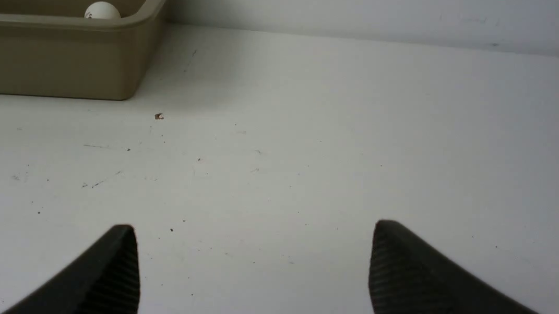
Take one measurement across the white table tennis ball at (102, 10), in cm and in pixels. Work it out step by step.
Real size: about 3.4 cm
Edges: (86, 10), (117, 10)
Apparent size = 117 - 86 = 31 px
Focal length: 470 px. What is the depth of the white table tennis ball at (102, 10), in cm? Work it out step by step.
Depth = focal length * real size / apparent size = 470 * 3.4 / 31 = 51.5 cm
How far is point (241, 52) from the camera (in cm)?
53.8
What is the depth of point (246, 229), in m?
0.318
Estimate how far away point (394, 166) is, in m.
0.374
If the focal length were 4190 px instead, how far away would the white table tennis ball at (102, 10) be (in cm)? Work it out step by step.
Depth = focal length * real size / apparent size = 4190 * 3.4 / 31 = 459.5 cm
